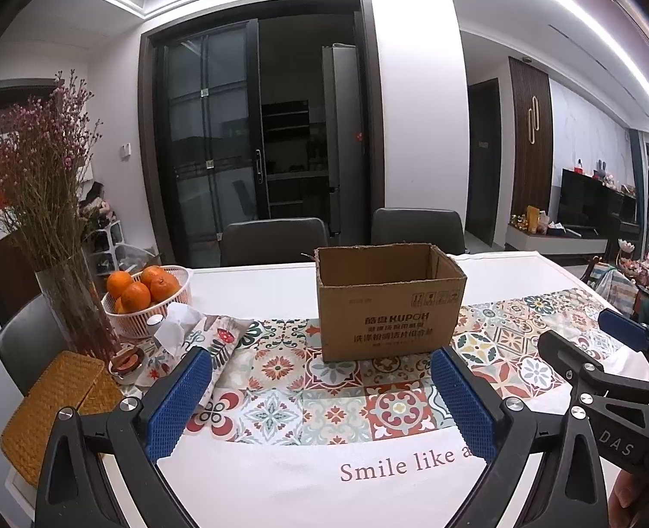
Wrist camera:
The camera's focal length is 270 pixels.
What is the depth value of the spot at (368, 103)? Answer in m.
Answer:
1.38 metres
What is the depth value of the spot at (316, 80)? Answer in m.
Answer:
2.84 metres
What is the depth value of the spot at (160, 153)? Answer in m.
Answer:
1.46 metres
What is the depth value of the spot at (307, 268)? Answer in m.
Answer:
0.78 metres
